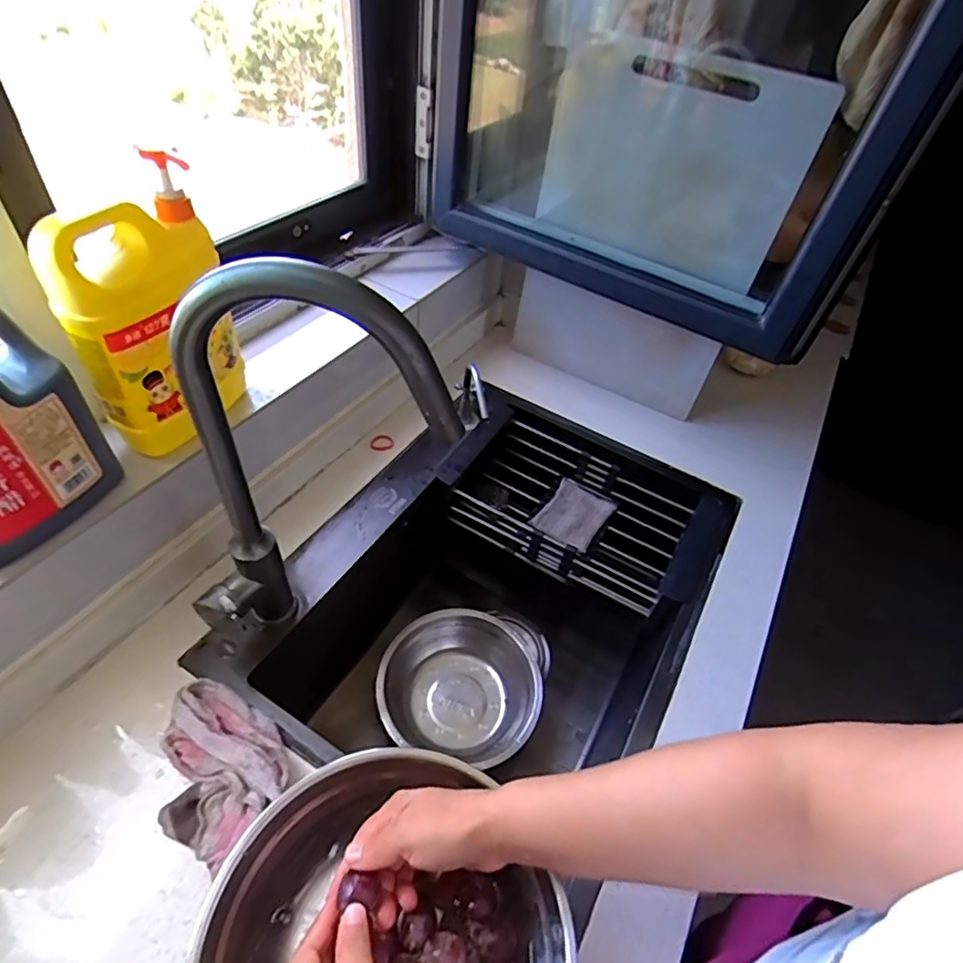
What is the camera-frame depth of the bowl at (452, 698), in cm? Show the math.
Edge pixels: (374, 689), (544, 689)
Physical span across the view ≈ 22.9 cm
Span in the image = 544 - 374 = 170 px
Focal length ≈ 570 px
Distance from the camera = focal length · physical span / span in the image = 570 · 22.9 / 170 = 76.8 cm
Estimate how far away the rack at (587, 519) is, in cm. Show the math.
Edge pixels: (454, 450), (712, 568)
Physical span across the view ≈ 41.3 cm
Span in the image = √((712 - 454)² + (568 - 450)²) = 284 px
Distance from the camera = focal length · physical span / span in the image = 570 · 41.3 / 284 = 82.9 cm
